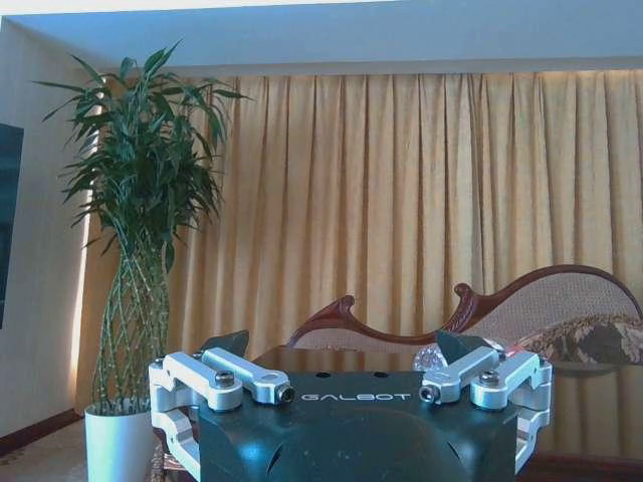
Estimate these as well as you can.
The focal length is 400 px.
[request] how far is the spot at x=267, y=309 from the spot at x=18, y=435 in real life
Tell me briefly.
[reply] It comes to 1.49 m.
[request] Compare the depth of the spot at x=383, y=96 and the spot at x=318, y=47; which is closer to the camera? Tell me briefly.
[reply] The nearer one is the spot at x=318, y=47.
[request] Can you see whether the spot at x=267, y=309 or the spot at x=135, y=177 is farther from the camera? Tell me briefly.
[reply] The spot at x=267, y=309 is deeper.
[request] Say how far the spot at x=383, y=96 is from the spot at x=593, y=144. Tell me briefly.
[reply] Looks like 1.33 m.
